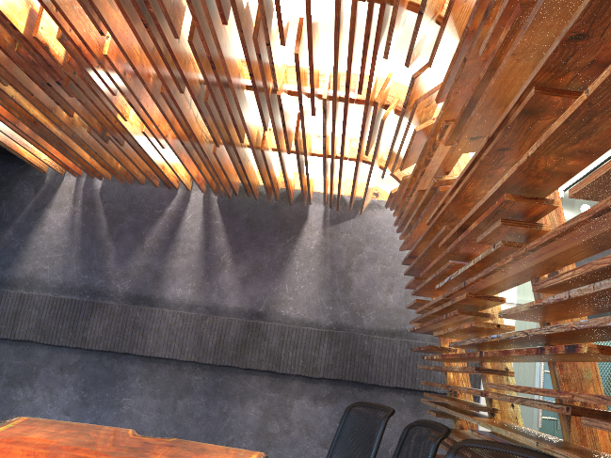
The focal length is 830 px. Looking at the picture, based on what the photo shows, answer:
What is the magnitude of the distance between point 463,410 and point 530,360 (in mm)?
2100

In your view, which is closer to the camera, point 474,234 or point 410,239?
point 474,234

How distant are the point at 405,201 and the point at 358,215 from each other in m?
2.33

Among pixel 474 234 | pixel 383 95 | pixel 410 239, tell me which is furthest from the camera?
pixel 410 239

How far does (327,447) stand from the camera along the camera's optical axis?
27.2ft

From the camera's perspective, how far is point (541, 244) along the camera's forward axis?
2.72 metres

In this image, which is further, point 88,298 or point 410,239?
point 88,298

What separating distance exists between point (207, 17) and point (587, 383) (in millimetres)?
2335

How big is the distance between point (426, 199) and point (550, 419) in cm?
249

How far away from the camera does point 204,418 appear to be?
8.35 meters

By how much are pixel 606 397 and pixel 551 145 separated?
74cm

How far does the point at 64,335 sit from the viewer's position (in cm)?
848

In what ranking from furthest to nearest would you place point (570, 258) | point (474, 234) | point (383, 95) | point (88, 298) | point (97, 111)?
point (88, 298), point (97, 111), point (383, 95), point (474, 234), point (570, 258)

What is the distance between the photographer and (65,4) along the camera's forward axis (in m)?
4.08

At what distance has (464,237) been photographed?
4005mm

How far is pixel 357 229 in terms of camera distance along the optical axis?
338 inches

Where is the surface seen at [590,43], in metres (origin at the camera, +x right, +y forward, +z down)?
(0.78, 2.18, -0.50)

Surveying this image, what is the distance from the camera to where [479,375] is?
8.34 meters

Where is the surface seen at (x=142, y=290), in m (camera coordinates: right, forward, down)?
(-1.60, 8.54, 0.58)

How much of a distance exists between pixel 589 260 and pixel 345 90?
2.49 metres

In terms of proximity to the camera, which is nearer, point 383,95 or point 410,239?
point 383,95

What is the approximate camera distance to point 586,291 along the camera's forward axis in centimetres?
235

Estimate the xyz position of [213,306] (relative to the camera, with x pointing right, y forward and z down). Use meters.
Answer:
(-0.90, 8.51, 0.74)
